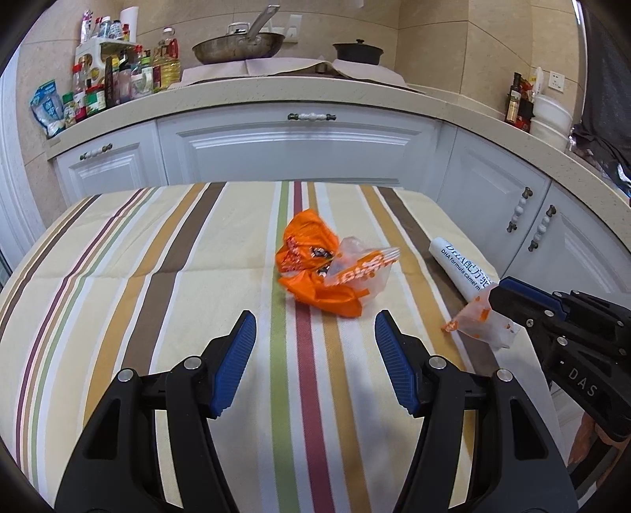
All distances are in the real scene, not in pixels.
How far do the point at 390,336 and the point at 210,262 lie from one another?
0.646ft

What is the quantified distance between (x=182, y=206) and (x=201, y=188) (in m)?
0.063

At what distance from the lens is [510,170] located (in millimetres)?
415

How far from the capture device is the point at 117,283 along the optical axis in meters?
0.196

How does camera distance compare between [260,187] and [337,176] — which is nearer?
[260,187]

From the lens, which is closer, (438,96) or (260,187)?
(260,187)

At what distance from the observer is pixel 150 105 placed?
1.277 ft

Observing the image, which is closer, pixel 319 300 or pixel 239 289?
pixel 319 300

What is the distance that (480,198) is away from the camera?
20.86 inches

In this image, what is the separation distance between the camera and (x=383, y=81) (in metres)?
0.572

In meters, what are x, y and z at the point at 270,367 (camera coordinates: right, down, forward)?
(-0.033, 0.079, 0.157)

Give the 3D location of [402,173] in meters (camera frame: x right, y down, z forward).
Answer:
(0.267, -0.256, 0.700)

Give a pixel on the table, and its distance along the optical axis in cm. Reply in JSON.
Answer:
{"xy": [118, 284], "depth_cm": 19.4}

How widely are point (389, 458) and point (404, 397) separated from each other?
85 millimetres

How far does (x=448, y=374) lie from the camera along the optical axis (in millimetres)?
67

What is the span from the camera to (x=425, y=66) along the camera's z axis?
0.705m

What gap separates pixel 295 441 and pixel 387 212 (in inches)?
11.83

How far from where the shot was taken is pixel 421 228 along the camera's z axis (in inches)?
12.14
